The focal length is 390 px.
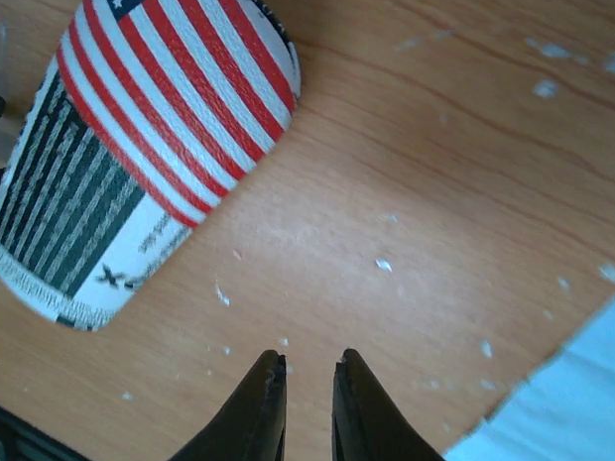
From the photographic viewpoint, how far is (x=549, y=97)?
102 mm

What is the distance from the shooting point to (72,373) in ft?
0.768

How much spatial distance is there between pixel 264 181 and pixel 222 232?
0.098 feet

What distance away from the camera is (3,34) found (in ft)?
0.478

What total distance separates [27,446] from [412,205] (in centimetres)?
34.9

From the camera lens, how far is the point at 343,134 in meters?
0.123

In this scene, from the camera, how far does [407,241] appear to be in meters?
0.132

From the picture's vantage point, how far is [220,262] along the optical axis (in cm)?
16.1

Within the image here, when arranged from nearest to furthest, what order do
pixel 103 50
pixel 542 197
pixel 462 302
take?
pixel 103 50 → pixel 542 197 → pixel 462 302

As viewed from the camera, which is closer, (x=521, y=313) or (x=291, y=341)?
(x=521, y=313)

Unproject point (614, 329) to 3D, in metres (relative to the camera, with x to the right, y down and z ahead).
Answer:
(0.098, 0.032, 0.123)

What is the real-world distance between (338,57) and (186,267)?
0.347ft

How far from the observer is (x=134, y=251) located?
0.124 metres

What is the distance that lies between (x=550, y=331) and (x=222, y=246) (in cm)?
12.2

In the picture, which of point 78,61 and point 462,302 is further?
point 462,302

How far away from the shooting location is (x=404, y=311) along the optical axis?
0.144m

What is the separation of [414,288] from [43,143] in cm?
12.9

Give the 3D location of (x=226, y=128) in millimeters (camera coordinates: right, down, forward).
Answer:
(-20, -25, 95)

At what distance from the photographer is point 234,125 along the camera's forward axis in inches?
3.73

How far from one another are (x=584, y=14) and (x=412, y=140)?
1.95 inches

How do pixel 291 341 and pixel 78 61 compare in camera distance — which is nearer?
pixel 78 61

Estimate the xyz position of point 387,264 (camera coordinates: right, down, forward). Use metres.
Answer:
(0.028, 0.012, 0.138)

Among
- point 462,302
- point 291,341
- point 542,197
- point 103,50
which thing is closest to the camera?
point 103,50
